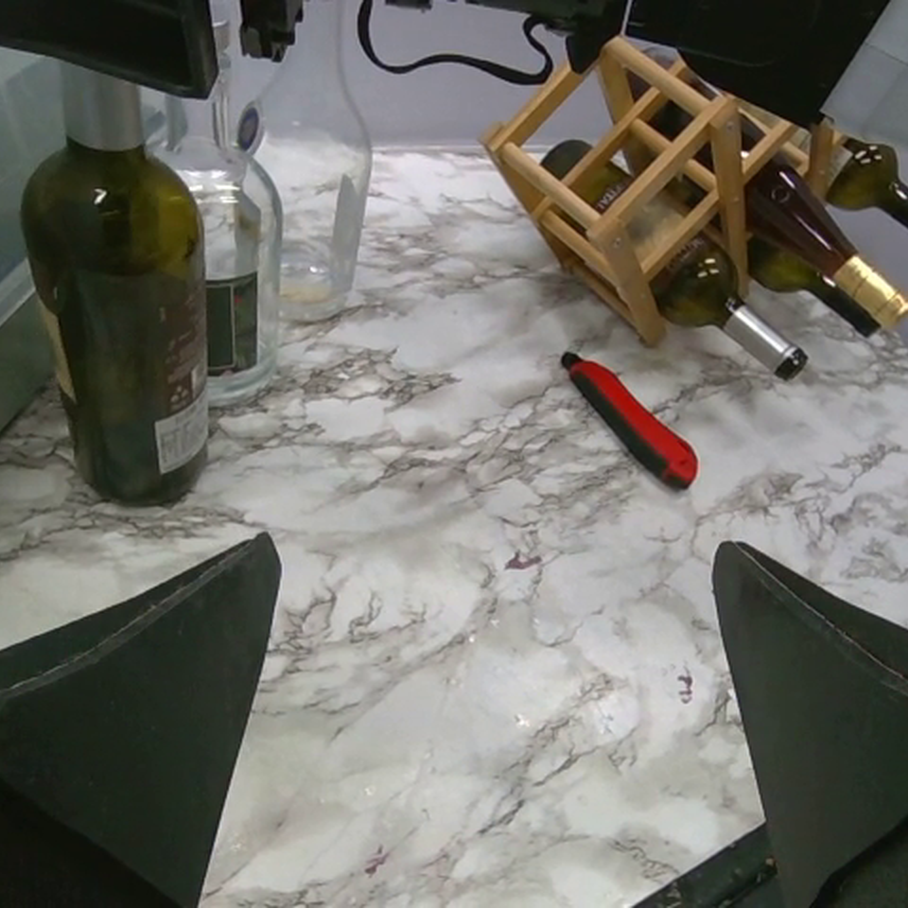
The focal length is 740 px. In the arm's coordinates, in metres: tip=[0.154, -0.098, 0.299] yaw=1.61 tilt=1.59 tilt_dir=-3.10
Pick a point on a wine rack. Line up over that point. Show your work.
Wine rack: at (646, 192)
Where the gripper would land: (343, 879)
Error right in the image ≈ 0.119 m
Error up in the image ≈ 0.373 m
Image right, in the arm's axes = (cos(yaw), sin(yaw)) = (cos(1.61), sin(1.61)) = (-0.039, 0.999)
Image up, in the arm's axes = (-sin(yaw), cos(yaw)) = (-0.999, -0.039)
Move = error right · image right + error up · image up = 0.119 · (-0.039, 0.999) + 0.373 · (-0.999, -0.039) = (-0.377, 0.104) m
New position = tip + move = (0.154, -0.098) + (-0.377, 0.104) = (-0.223, 0.006) m
Distance to move = √((-0.377)² + 0.104²) = 0.391 m
Already lined up (within 0.02 m)? 0.391 ≥ 0.02, so no
